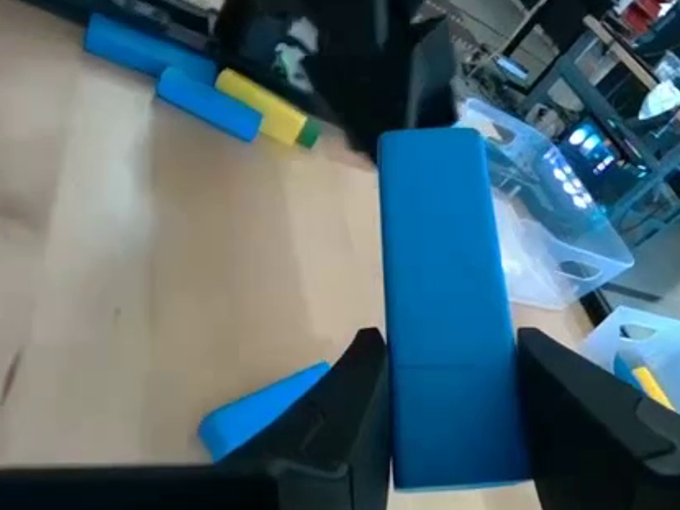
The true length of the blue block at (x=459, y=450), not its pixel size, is 74 mm.
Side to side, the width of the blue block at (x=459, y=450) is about 23 mm.
